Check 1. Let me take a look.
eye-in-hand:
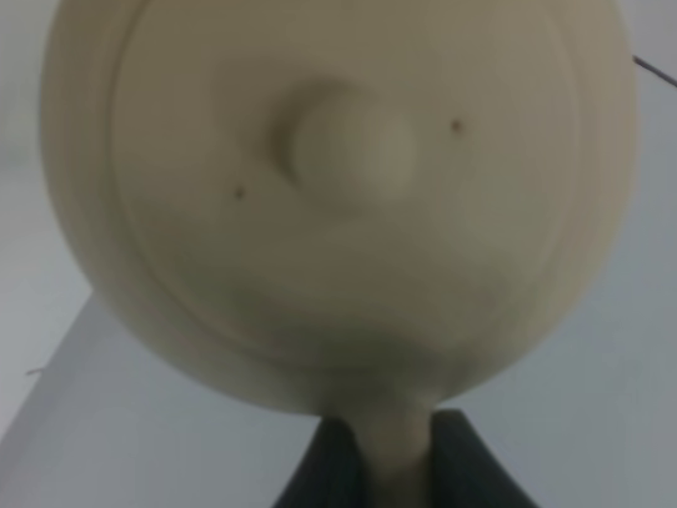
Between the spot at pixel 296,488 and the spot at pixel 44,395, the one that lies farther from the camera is the spot at pixel 44,395.
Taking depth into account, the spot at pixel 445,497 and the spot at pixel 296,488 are 1.9cm apart.
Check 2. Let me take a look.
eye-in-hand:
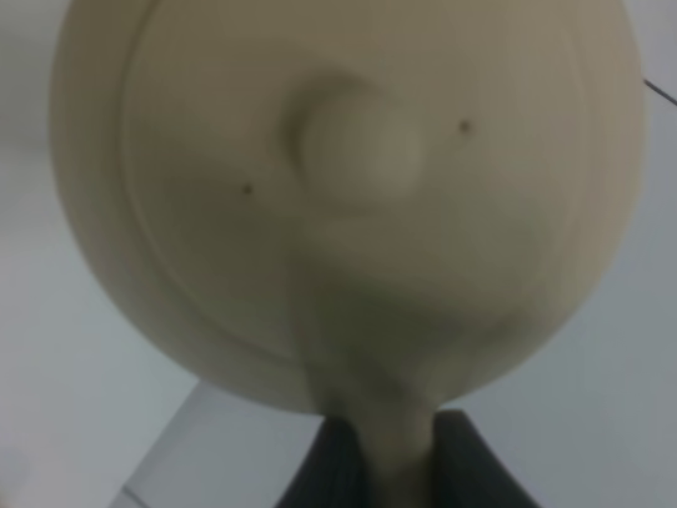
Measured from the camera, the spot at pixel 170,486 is 52.3cm away.
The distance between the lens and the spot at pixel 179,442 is 51.8cm.
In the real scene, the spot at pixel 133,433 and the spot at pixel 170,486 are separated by 9.6cm, point to point.
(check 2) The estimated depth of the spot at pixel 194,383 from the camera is 49.2cm.
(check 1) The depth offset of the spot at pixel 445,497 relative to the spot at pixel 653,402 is -21.6cm.
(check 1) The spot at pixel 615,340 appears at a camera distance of 31.2cm.
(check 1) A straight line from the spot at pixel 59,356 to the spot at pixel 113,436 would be 4.4cm long.
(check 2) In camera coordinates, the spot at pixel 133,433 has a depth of 44.5cm.
